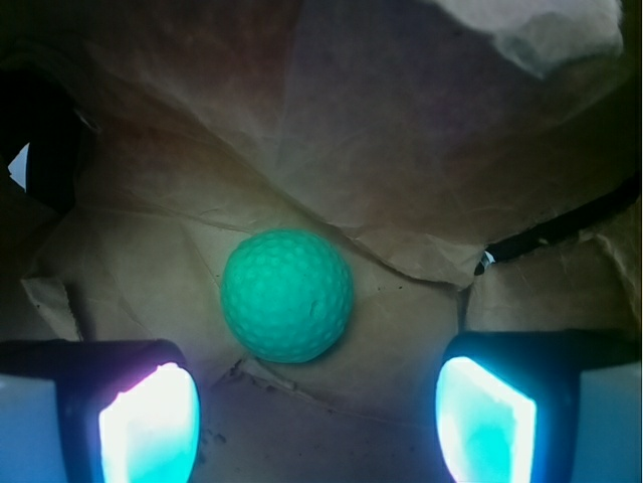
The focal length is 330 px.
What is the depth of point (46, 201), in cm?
10.9
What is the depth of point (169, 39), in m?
0.064
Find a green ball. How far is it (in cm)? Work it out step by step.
Location: (286, 287)
Edges: (287, 229), (287, 362)
Span in pixels = 362 − 229 = 133 px
Physical span ≈ 3.6 cm
Distance from the camera = focal length × physical span ÷ span in pixels = 330 × 3.6 ÷ 133 = 8.9 cm
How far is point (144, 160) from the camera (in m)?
0.109
